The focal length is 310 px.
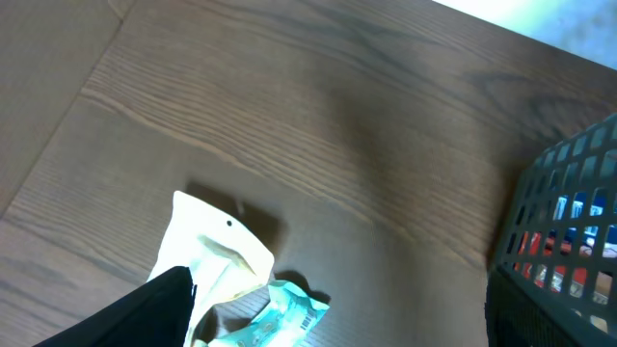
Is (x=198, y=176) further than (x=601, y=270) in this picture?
Yes

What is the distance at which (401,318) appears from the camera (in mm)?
394

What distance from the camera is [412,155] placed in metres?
0.436

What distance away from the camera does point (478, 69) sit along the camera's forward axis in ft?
1.520

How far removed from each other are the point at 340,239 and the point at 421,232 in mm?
108

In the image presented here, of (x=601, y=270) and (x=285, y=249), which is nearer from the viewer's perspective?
(x=601, y=270)

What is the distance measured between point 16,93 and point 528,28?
705mm

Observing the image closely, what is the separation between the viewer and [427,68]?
0.462 m

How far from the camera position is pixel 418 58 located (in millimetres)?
465

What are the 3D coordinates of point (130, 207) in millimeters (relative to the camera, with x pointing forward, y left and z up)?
(417, 242, -45)

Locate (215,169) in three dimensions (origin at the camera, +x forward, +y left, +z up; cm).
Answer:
(42.9, 13.1, 0.7)

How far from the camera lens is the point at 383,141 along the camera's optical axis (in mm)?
440

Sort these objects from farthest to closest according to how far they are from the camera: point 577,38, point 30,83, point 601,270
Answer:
point 577,38 → point 30,83 → point 601,270

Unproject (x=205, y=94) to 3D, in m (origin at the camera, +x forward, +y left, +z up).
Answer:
(0.450, 0.151, 0.114)

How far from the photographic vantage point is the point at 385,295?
0.399 meters

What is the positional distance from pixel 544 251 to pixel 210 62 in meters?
0.477

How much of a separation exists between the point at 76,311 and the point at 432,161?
50.4cm

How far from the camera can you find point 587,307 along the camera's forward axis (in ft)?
0.743

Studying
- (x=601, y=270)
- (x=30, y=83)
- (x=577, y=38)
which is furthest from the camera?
(x=577, y=38)

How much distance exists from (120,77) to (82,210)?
7.72 inches

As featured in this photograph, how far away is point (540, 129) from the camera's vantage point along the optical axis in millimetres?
447

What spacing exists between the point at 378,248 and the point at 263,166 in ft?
0.618

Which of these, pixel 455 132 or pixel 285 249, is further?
pixel 455 132
